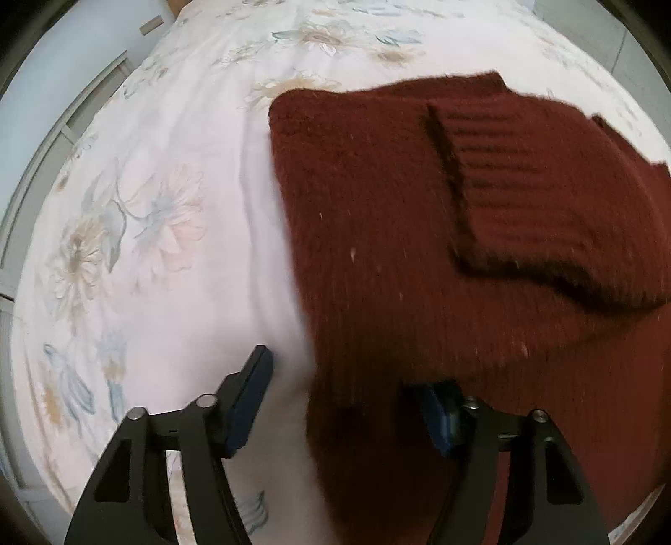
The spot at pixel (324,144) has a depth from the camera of 11 cm.
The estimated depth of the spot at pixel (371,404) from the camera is 9 cm.
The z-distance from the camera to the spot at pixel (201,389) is 10 cm.
